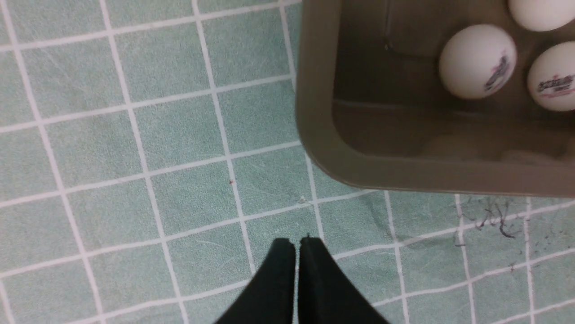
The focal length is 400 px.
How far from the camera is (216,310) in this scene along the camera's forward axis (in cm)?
25.5

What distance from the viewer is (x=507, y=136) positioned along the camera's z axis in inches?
9.19

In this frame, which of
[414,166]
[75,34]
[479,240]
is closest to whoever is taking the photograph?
[414,166]

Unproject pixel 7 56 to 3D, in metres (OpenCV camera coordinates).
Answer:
(-0.150, -0.059, 0.216)

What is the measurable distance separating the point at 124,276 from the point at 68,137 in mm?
87

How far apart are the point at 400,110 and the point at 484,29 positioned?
63 millimetres

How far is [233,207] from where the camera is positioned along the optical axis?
0.248 metres

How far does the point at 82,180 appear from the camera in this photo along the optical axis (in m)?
0.232

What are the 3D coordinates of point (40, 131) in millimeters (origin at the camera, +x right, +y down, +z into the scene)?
(-137, -19, 224)

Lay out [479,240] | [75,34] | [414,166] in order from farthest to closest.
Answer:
[479,240] > [75,34] > [414,166]

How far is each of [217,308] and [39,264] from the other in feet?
0.348

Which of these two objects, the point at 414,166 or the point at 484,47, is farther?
the point at 484,47

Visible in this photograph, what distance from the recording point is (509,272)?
0.941 ft

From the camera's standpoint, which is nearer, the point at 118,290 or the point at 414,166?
the point at 414,166

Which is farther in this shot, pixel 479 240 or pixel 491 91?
pixel 479 240

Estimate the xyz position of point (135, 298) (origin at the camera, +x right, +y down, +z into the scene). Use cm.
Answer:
(-9.3, 7.9, 24.6)

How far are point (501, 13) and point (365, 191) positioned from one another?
0.456 ft

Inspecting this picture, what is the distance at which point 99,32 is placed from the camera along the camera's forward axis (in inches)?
8.73

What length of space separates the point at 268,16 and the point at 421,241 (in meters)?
0.173

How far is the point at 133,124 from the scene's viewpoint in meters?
0.232

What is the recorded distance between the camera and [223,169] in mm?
244

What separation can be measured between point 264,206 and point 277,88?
0.238ft

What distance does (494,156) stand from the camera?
0.620 ft
